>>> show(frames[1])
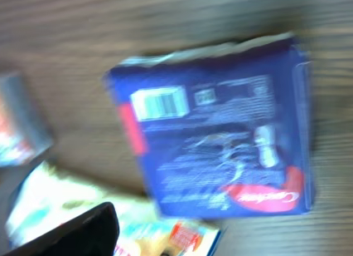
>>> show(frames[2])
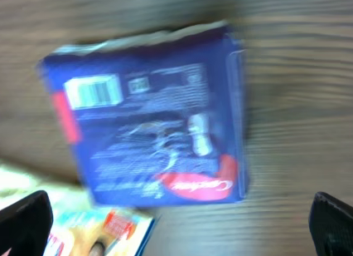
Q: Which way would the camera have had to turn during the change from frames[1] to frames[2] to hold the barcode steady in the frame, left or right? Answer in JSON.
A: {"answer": "left"}
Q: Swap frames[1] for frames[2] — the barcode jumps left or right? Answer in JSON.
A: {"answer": "left"}
